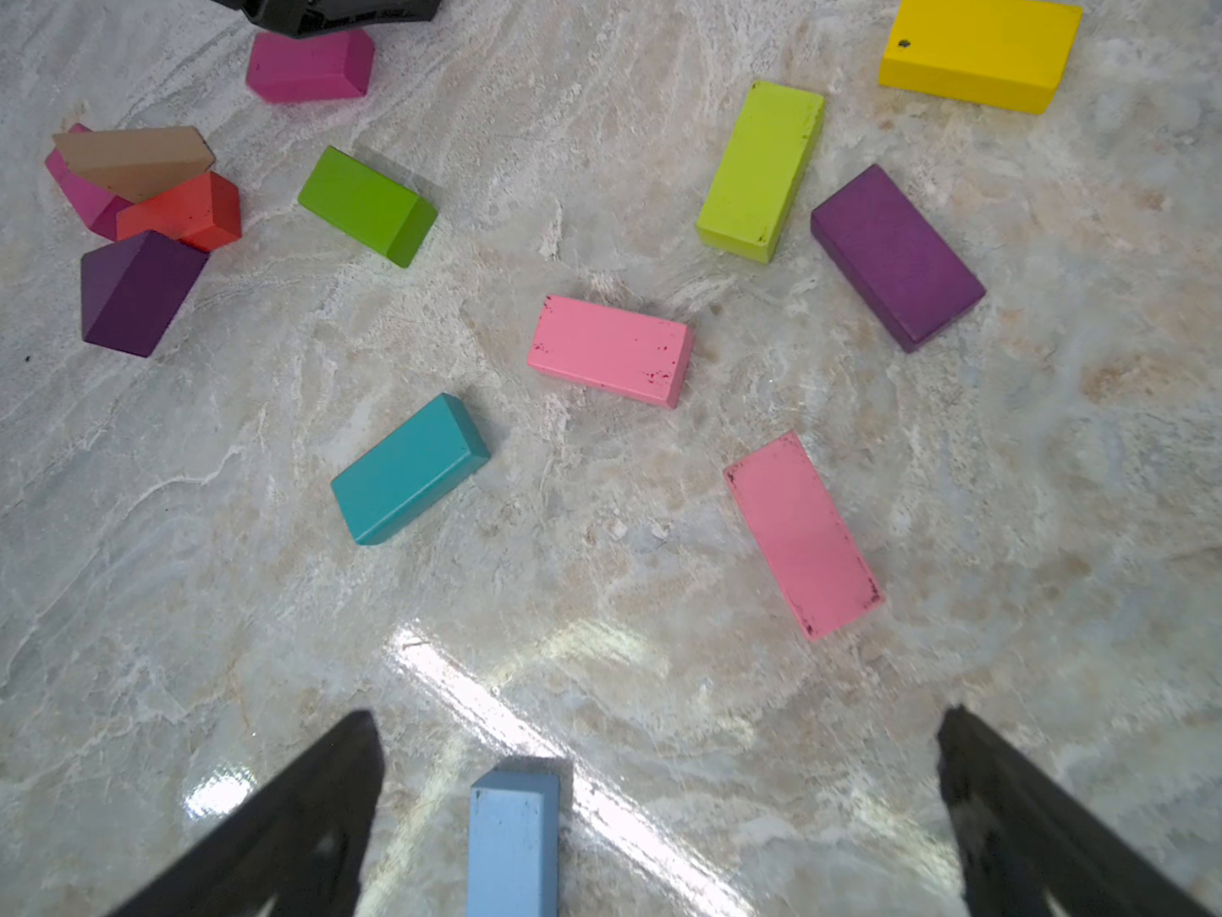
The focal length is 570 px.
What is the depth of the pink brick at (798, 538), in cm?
18.8
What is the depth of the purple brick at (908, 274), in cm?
19.8
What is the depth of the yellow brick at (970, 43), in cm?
19.3
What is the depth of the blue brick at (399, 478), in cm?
22.7
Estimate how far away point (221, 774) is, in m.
0.24
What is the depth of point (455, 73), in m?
0.28
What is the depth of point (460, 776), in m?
0.22
